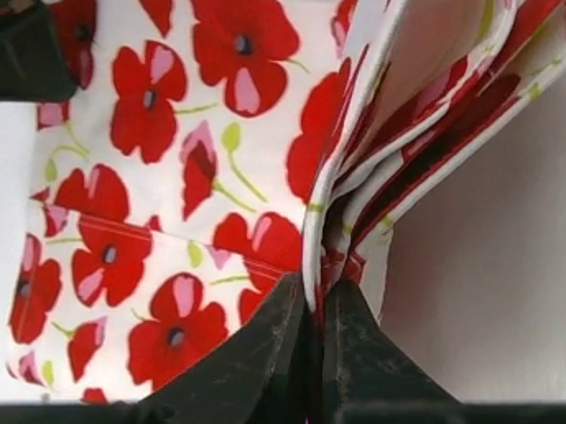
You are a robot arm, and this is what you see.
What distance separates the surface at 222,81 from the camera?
30.0 centimeters
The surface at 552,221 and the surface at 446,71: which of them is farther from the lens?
the surface at 552,221
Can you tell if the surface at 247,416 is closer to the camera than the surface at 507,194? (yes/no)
yes
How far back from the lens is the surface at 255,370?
9.0 centimeters
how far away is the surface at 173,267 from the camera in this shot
32.6 centimeters
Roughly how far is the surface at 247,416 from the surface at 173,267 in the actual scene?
26.1 centimeters
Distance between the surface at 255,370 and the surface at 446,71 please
8.5 centimeters
